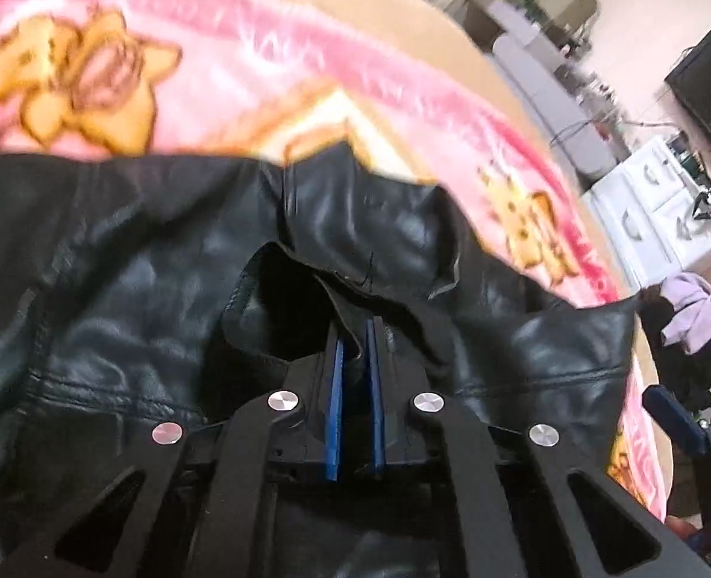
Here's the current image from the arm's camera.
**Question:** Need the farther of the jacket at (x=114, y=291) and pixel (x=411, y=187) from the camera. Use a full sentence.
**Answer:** Measured from the camera, the farther of the jacket at (x=114, y=291) and pixel (x=411, y=187) is pixel (x=411, y=187).

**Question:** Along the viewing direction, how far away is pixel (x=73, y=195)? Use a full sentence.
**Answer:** Relative to the camera, pixel (x=73, y=195) sits at a depth of 14.1 cm.

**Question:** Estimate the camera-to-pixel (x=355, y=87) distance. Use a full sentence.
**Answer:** The estimated depth of pixel (x=355, y=87) from the camera is 40.9 cm.

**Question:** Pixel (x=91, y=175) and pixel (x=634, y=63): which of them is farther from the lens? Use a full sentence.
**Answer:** Comparing how far pixel (x=91, y=175) and pixel (x=634, y=63) are from the camera, the farther is pixel (x=634, y=63).

